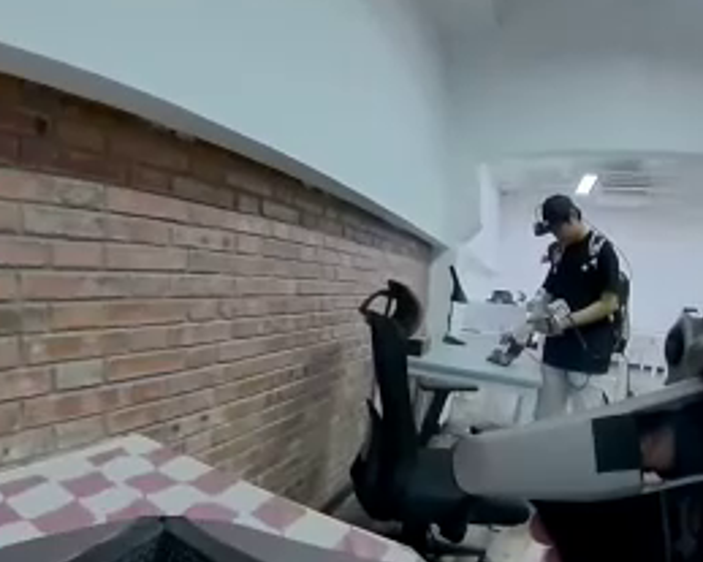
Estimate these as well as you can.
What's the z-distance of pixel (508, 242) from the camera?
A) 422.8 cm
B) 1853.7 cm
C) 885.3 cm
A)

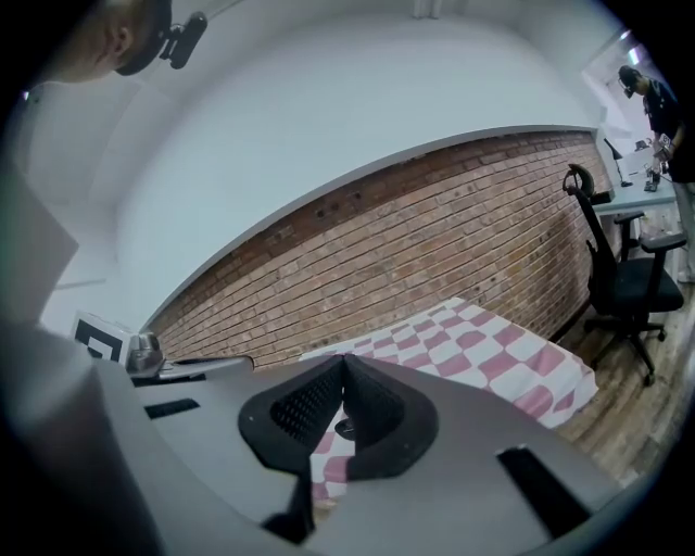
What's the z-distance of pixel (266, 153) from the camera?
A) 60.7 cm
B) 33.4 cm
A)

